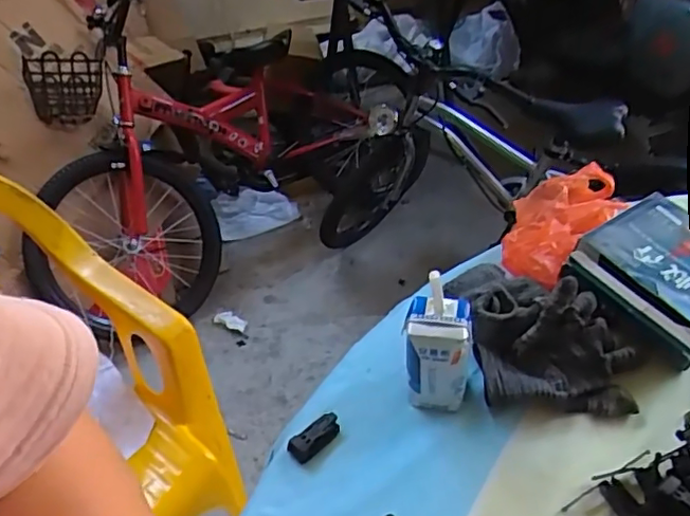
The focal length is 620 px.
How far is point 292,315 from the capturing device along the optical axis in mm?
1807

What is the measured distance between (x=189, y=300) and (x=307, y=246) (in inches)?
16.11

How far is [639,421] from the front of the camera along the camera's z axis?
0.54 m

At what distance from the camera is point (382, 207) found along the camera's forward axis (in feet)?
6.49

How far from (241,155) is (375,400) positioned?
1517mm

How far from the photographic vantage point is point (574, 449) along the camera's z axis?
52.4 centimetres

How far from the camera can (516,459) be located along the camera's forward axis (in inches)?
20.40

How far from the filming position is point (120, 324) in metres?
1.01

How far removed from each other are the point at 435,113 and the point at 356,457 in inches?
47.94

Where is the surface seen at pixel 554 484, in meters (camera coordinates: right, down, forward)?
(0.168, 0.182, 0.500)

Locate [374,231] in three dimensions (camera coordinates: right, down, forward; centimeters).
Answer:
(9.7, -9.0, 206.9)

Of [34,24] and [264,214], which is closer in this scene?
[34,24]

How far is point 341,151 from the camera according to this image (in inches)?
85.26

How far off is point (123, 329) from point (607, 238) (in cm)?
74.5

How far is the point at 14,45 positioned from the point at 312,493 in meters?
1.75

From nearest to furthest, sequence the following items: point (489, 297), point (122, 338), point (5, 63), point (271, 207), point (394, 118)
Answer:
point (489, 297), point (122, 338), point (394, 118), point (5, 63), point (271, 207)

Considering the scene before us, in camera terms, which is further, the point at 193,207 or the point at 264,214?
the point at 264,214

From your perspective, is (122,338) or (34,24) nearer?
(122,338)

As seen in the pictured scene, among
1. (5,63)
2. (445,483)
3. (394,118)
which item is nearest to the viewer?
(445,483)

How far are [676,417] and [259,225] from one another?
1766mm

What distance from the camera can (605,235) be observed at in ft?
2.01

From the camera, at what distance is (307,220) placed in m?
2.14

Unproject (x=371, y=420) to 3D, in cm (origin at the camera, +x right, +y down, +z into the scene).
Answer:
(2.4, 14.5, 55.4)
